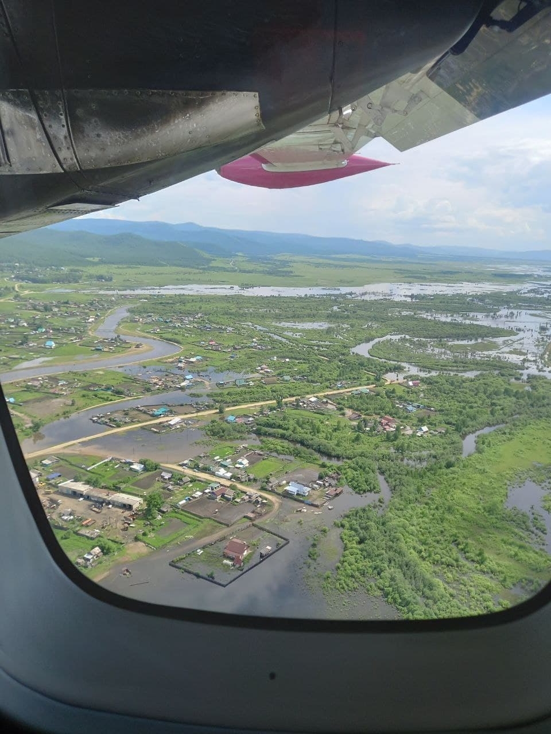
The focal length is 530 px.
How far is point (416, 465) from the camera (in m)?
4.462
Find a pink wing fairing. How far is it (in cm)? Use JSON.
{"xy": [291, 179], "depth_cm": 474.2}
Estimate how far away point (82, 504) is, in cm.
417.1
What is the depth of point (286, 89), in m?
2.395
